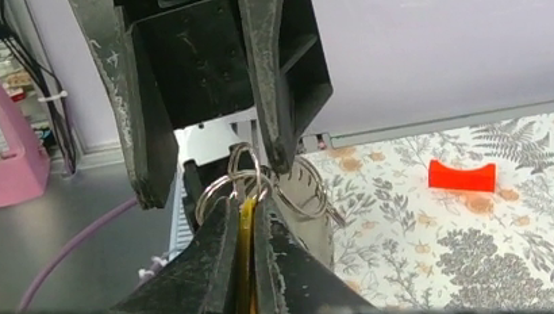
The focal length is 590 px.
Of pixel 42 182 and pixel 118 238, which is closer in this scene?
pixel 118 238

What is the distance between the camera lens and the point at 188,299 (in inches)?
3.24

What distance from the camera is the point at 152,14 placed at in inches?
9.13

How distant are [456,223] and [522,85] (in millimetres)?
349

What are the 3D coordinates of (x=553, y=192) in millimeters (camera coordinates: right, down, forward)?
(314, 40, 682)

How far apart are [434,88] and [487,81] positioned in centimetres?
8.0

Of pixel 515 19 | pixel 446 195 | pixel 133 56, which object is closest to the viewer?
pixel 133 56

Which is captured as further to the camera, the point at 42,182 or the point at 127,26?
the point at 42,182

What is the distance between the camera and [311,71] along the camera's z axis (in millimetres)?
239

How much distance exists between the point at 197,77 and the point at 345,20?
2.029 feet

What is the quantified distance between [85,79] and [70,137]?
93 mm

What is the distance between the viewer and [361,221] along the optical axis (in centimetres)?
68.8

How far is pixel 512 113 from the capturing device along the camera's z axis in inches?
33.36

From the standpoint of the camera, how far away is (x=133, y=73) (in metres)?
0.197

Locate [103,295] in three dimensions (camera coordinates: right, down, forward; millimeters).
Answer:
(-194, 153, 645)

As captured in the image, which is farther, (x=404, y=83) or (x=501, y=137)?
(x=404, y=83)

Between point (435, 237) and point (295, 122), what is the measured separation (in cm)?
47.4

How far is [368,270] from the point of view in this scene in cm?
62.7

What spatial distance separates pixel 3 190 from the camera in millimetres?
802

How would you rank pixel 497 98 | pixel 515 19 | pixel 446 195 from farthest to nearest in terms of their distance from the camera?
pixel 497 98 → pixel 515 19 → pixel 446 195

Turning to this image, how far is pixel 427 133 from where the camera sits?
0.816 metres

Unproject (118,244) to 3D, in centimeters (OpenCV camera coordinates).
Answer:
(-19.6, 10.7, 71.3)

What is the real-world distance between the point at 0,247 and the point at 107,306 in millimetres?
207
